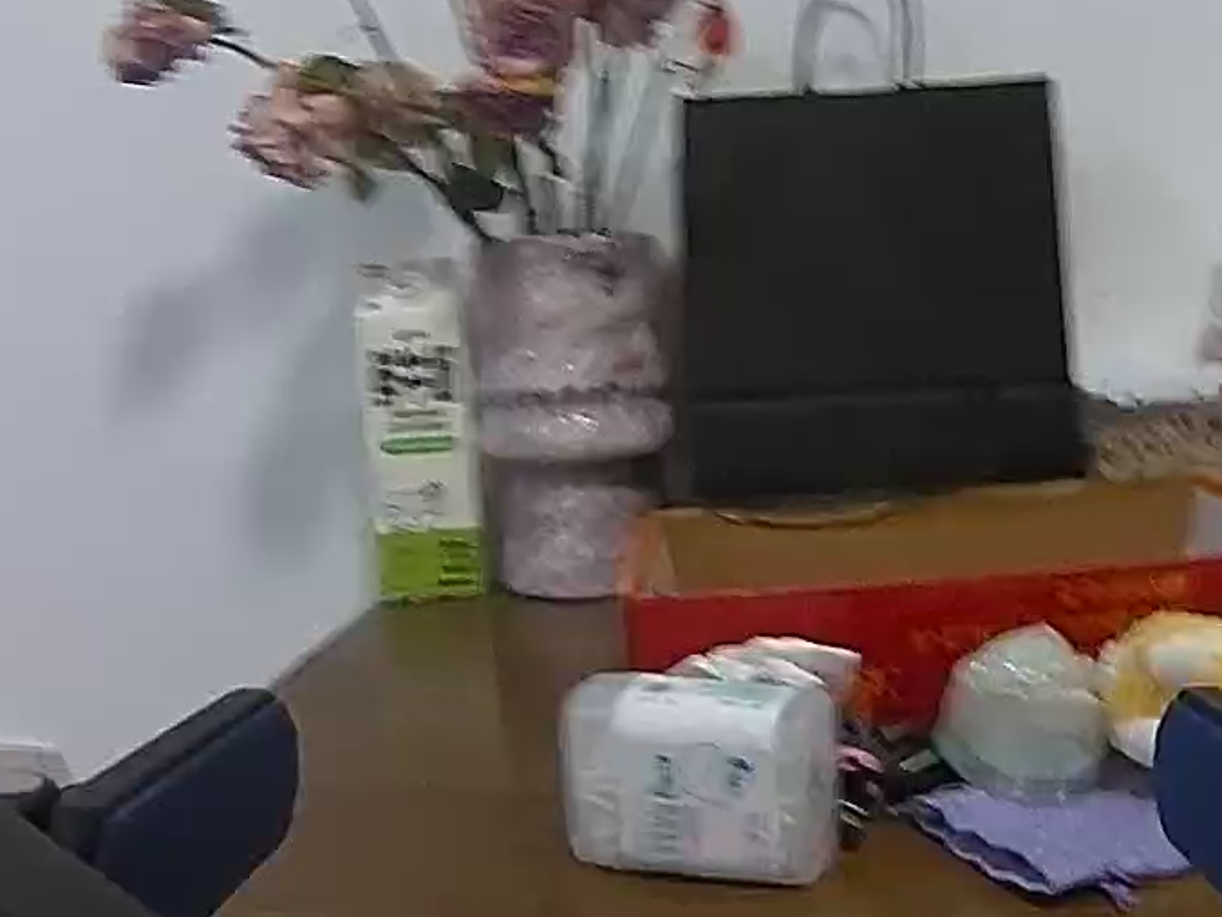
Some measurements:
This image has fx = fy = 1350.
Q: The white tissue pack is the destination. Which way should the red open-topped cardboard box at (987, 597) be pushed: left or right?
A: left
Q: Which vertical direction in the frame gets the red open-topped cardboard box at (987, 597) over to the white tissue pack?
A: down
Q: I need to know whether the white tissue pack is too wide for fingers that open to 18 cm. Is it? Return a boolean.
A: False
